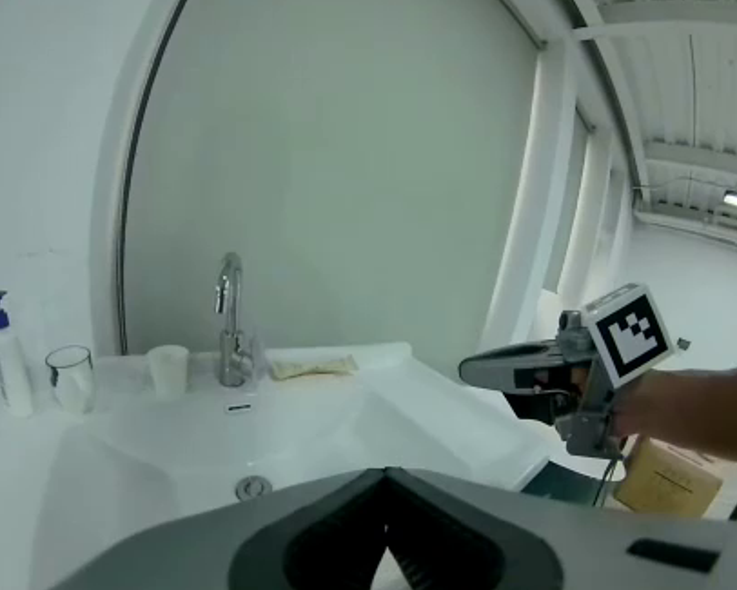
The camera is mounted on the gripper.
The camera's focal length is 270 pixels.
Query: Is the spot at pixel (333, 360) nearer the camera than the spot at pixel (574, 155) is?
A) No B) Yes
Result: B) Yes
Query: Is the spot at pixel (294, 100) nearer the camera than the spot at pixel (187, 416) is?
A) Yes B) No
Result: B) No
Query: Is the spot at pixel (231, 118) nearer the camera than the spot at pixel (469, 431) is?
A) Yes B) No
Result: B) No
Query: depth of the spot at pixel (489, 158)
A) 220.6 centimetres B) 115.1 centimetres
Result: B) 115.1 centimetres
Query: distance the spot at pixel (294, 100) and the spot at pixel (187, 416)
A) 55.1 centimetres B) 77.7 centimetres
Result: B) 77.7 centimetres
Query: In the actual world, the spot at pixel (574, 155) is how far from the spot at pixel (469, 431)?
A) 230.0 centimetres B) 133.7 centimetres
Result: A) 230.0 centimetres
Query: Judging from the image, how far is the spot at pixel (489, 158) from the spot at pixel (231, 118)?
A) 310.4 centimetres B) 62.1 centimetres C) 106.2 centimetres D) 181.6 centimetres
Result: C) 106.2 centimetres
